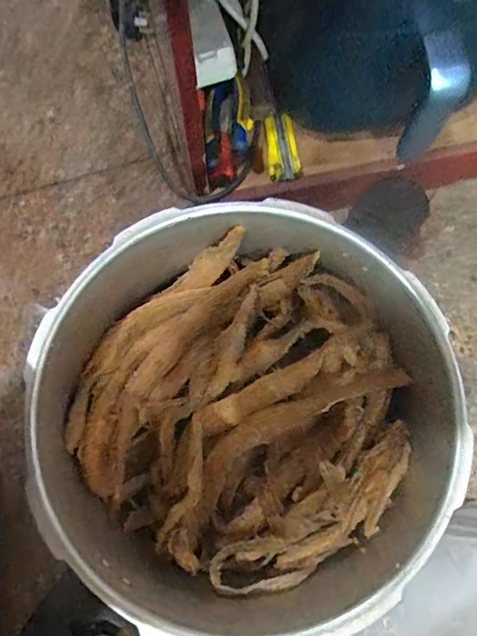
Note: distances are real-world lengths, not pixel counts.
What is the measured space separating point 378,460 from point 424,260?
1.031 feet

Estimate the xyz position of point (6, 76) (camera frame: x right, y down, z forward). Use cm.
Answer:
(-34.0, -35.4, 69.0)

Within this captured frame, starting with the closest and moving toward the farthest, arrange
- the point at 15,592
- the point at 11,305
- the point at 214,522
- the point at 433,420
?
1. the point at 433,420
2. the point at 214,522
3. the point at 15,592
4. the point at 11,305

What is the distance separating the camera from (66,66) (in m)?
0.75

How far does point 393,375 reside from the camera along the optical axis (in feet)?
1.45

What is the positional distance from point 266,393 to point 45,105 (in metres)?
0.55

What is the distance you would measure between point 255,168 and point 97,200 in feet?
0.78

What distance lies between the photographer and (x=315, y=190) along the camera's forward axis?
569mm

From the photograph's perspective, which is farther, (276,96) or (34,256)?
(34,256)

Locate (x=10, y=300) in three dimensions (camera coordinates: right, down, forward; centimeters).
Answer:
(-30.2, -2.3, 62.3)

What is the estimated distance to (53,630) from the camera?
341 mm

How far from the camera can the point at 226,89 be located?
0.52 metres

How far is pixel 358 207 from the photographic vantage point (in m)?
0.42

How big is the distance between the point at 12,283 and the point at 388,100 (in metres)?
0.52

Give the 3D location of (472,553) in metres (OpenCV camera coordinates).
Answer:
(0.214, 0.215, 0.431)

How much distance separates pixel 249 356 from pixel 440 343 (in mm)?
193

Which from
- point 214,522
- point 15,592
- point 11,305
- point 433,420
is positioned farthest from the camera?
point 11,305

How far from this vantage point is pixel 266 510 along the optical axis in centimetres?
45.3

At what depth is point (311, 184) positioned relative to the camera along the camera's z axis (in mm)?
561

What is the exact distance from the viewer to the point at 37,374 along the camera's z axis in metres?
0.36

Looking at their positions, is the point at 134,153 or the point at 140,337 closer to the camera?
the point at 140,337

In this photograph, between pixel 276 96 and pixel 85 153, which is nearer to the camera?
pixel 276 96

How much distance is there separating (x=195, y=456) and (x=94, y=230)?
0.34 metres
